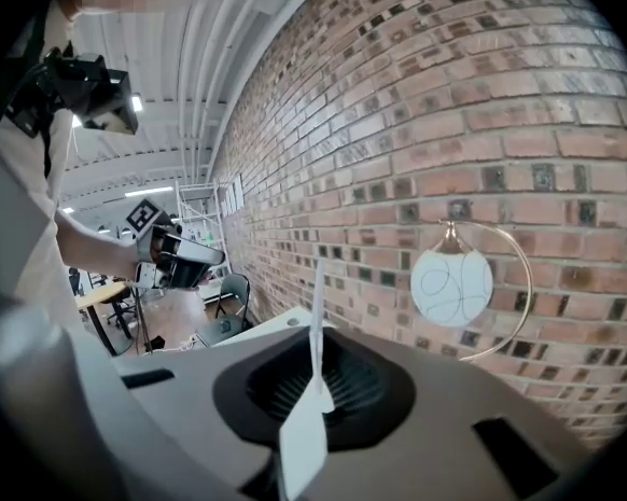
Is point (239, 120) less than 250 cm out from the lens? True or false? True.
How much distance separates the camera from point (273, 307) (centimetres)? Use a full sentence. The distance from the camera to point (273, 307) is 127.9 cm.
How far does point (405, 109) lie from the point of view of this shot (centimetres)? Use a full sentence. In camera coordinates, point (405, 109) has a depth of 27.3 cm.
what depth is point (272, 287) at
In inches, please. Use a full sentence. From where the picture was taken, point (272, 287) is about 46.3 in away.
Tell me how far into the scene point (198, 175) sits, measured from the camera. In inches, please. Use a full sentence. From the lens, point (198, 175) is about 122.7 in away.
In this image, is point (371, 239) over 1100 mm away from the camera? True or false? False.
